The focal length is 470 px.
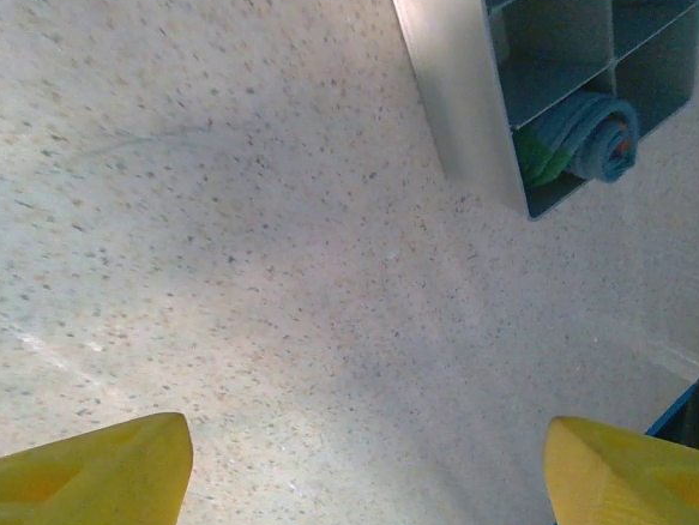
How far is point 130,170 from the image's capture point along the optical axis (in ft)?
0.778

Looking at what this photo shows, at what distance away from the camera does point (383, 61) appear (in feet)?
0.915

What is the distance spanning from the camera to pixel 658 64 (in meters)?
0.303

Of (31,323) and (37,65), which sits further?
(31,323)

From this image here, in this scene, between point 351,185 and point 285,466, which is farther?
point 285,466

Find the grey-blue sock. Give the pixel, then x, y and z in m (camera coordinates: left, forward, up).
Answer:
[588,138], at (-0.132, 0.254, 0.069)

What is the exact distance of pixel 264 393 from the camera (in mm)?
336

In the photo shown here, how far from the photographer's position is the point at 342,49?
0.868 ft

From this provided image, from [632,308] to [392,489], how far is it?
0.362m

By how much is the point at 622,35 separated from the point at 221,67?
0.757 ft

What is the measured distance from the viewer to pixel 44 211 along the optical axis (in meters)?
0.226

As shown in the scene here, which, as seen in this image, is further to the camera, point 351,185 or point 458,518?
point 458,518

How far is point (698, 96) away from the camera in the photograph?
45.0 cm

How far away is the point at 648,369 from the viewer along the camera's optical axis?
26.09 inches

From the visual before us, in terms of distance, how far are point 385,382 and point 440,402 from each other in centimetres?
8.2

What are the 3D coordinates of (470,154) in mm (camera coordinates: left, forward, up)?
(-75, 287, 67)

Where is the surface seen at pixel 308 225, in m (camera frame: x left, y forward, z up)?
(0.026, 0.299, 0.023)

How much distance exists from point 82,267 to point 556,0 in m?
0.291
